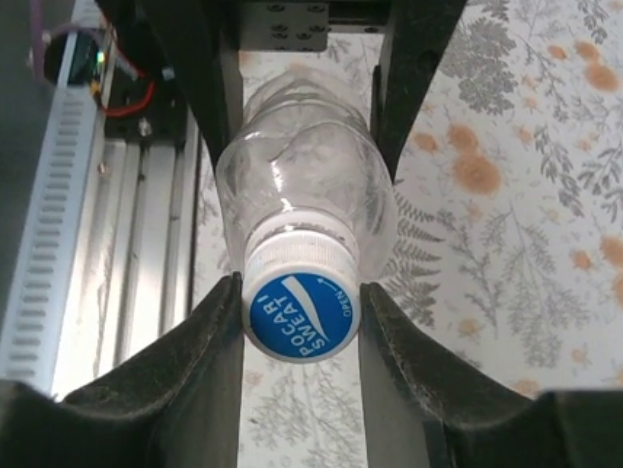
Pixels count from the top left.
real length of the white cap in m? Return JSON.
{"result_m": 0.038}

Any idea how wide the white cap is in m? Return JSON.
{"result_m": 0.027}

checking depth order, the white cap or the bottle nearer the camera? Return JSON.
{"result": "white cap"}

